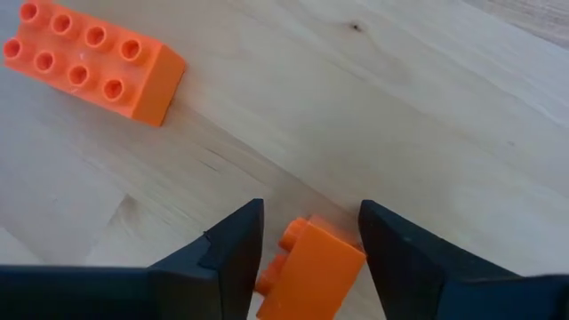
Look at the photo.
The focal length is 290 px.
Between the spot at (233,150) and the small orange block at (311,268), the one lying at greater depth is the spot at (233,150).
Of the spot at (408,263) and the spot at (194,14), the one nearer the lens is the spot at (408,263).
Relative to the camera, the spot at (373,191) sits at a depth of 106 millimetres.
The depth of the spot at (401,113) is 106 millimetres.
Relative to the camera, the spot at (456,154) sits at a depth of 102 millimetres.
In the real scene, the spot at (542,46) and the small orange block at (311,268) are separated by 109 millimetres, point to point.
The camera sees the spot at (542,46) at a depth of 99 millimetres.
